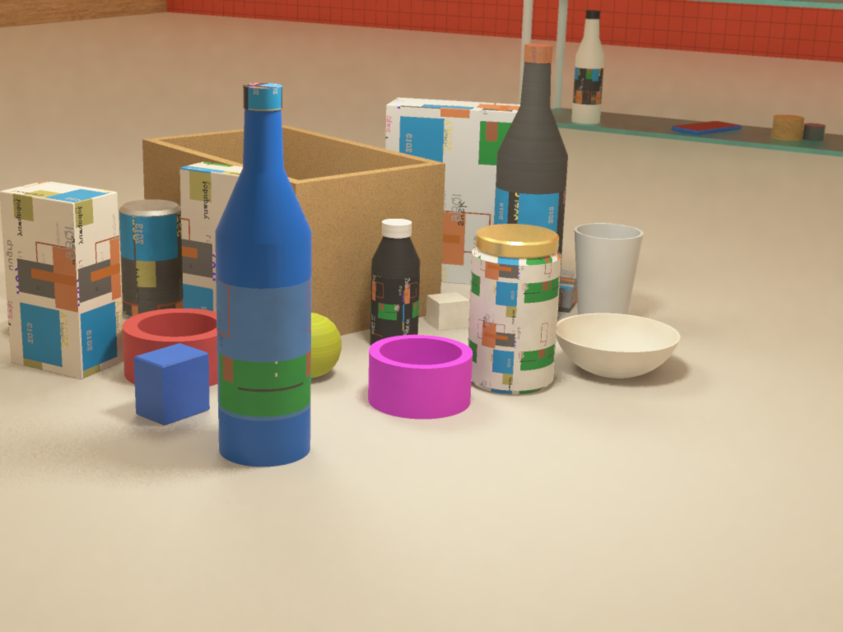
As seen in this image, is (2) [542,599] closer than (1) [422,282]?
Yes

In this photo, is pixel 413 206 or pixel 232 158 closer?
pixel 413 206

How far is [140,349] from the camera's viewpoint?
1.214m

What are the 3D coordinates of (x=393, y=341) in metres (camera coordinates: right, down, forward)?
(-0.027, 0.023, 1.226)

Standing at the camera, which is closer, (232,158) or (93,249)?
(93,249)

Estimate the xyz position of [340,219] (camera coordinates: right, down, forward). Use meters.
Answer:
(-0.083, -0.099, 1.349)

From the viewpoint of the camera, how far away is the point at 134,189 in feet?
6.731

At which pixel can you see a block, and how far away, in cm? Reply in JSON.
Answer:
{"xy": [447, 311], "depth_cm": 141.2}

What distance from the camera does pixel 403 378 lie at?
1159mm

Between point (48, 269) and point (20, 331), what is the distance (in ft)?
0.258

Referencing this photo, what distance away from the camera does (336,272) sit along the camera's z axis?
4.471 feet

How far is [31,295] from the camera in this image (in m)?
1.241

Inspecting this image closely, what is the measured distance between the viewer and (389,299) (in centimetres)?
132.6

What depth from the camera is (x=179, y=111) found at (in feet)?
9.254

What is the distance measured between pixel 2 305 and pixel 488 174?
57.3 centimetres

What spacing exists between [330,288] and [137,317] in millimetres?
204

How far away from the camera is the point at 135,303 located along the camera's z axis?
55.34 inches

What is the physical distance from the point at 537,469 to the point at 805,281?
71.7 cm

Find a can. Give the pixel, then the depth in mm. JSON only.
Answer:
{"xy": [151, 256], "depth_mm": 1388}
